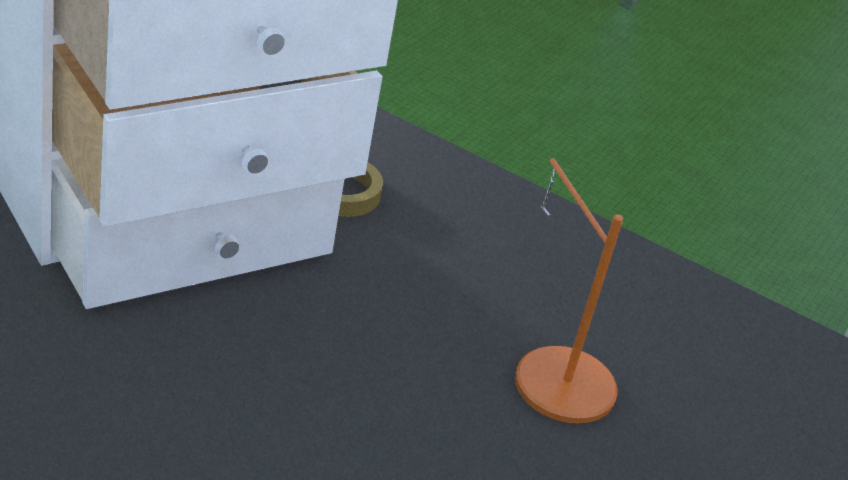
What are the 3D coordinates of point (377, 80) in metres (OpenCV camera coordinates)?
(-0.050, -0.173, 1.556)

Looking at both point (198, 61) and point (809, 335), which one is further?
point (809, 335)

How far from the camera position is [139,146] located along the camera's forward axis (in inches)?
56.82

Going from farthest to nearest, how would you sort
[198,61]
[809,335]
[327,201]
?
[809,335], [327,201], [198,61]

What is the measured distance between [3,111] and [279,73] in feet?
1.29

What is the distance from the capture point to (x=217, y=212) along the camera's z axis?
1.61 meters

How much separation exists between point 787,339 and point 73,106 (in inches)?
35.77

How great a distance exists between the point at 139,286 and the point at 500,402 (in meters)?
0.43

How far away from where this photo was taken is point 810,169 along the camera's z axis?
3863 mm

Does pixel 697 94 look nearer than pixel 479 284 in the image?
No

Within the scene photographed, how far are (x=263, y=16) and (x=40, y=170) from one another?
34.4 centimetres

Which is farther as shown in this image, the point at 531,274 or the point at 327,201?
the point at 531,274

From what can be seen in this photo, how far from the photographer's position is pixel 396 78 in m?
3.87

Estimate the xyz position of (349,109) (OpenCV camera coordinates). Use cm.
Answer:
(-8.1, -14.2, 156.1)

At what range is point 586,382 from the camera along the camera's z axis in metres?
1.64

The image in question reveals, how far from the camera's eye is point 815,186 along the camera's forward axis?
3800 mm

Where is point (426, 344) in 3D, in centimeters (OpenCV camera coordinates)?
(0.3, 12.1, 166.7)

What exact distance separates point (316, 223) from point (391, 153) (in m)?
0.29

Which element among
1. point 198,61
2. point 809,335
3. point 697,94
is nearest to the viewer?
point 198,61

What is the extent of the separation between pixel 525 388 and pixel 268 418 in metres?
0.29

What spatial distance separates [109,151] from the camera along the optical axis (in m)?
1.43

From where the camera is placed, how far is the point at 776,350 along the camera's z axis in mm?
1767

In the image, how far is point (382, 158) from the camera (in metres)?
1.95
